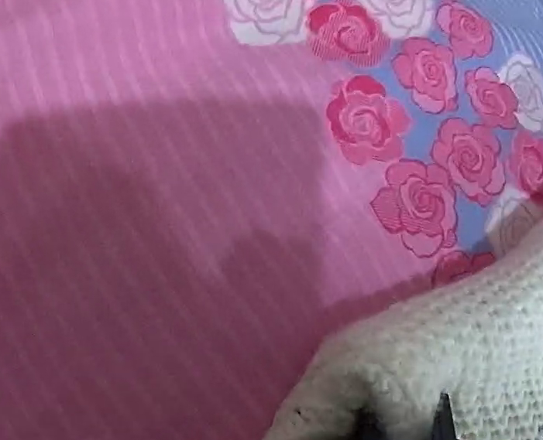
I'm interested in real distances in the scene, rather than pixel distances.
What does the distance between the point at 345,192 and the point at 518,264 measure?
5.7 centimetres

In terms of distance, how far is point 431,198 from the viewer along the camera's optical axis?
0.491ft

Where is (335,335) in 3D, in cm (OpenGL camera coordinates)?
(1.6, -2.9, -11.7)

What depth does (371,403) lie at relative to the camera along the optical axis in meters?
0.10

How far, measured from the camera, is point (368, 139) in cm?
14.8

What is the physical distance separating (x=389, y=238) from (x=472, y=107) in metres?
0.07

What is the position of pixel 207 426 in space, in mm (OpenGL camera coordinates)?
(-17, -48, -107)

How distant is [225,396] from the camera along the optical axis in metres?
0.11

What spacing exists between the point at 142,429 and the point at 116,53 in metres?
0.10

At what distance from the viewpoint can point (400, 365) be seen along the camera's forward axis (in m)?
0.10

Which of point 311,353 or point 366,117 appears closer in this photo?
point 311,353

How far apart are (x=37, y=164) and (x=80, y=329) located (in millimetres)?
43

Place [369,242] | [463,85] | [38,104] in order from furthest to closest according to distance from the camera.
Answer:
[463,85]
[369,242]
[38,104]

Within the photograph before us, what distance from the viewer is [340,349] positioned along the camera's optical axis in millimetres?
108

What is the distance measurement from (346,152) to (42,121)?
0.09 m

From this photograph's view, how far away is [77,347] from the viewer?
103mm

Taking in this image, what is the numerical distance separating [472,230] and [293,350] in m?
0.08

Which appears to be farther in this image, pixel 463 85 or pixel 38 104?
pixel 463 85

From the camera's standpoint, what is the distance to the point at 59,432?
0.312ft

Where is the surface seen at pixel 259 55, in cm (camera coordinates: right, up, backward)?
(-0.6, 5.2, -14.4)

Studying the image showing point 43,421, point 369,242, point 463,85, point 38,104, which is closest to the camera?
point 43,421

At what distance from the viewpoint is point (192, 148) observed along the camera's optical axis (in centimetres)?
12.8

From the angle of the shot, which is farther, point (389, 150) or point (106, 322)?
point (389, 150)
